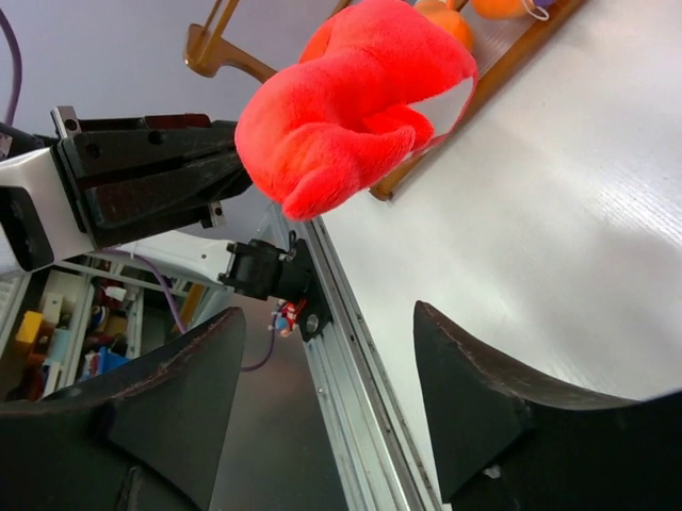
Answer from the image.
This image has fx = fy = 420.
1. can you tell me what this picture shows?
a robot's wrist view of another robot arm holding a red plush toy beside a white table, with a wooden rack and some orange items near the top and shelves of stuff off to the left.
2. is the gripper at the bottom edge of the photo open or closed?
it's open
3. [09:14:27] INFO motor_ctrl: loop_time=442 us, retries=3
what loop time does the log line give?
442 us
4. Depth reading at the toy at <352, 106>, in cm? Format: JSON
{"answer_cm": 18.2}
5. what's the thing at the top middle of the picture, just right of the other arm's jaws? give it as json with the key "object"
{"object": "red plush toy"}
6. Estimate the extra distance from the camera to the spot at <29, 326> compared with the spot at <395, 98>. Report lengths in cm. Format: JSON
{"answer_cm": 189.1}
